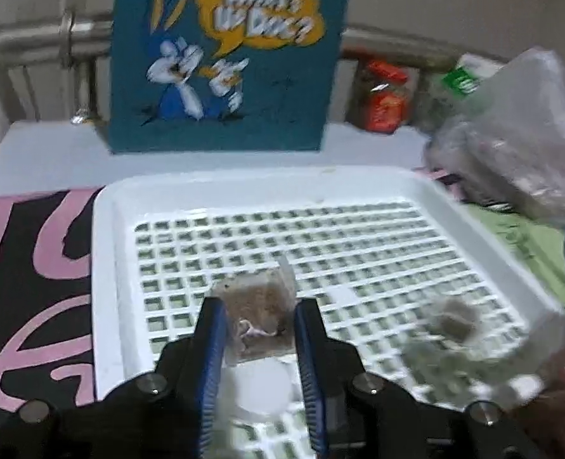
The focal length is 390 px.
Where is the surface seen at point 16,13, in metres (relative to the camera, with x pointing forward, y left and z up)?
(0.428, 0.407, 0.329)

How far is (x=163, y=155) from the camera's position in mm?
413

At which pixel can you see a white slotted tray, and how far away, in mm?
(113,236), 242 mm

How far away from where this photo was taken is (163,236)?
0.284m

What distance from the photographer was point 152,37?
0.348 metres

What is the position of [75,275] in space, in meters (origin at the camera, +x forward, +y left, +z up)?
(0.247, 0.146, -0.034)

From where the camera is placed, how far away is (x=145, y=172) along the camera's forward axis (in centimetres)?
37.9

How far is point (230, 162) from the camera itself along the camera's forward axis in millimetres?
426

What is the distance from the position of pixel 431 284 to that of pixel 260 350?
20.2 centimetres

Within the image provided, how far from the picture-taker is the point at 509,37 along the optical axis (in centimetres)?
187.4

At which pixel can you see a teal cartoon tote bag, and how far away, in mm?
(234, 32), 381 mm

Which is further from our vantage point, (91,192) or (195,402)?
(91,192)

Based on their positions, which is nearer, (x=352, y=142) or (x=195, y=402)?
(x=195, y=402)

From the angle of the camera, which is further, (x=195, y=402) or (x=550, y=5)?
(x=550, y=5)

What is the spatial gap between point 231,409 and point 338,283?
12.7 centimetres

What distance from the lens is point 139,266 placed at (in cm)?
25.4

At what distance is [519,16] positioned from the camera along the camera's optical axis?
179.4 cm

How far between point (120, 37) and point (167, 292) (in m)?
0.262

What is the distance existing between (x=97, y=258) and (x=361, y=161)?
0.352 m
